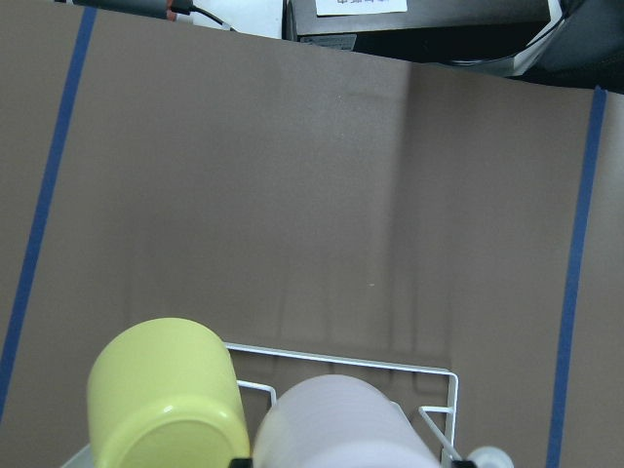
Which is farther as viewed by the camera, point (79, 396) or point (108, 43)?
point (108, 43)

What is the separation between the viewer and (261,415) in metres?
0.323

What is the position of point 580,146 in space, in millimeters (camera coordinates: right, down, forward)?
(210, -68, 354)

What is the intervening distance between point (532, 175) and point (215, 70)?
0.847 feet

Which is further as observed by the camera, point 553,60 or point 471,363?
point 553,60

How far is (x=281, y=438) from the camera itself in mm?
155

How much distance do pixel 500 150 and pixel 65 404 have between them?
373mm

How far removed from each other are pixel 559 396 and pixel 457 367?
79mm

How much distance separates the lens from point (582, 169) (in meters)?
0.352

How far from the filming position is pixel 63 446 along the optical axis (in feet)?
1.037

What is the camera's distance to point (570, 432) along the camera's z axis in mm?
332

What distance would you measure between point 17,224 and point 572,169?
0.423 m

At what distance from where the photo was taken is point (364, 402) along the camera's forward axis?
0.533ft

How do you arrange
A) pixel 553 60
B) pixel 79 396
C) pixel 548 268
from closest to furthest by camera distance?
pixel 79 396
pixel 548 268
pixel 553 60

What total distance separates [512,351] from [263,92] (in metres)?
0.272

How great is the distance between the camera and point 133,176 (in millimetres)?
337

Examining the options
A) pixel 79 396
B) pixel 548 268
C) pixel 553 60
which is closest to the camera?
pixel 79 396

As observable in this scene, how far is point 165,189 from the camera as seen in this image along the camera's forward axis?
1.106ft

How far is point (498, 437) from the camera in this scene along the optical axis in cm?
32.9

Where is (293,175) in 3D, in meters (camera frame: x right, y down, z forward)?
(-0.015, -0.044, 0.342)

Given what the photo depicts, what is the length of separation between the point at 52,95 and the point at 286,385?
27.9 centimetres

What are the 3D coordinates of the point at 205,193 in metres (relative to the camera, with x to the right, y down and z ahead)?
(-0.081, -0.029, 0.338)
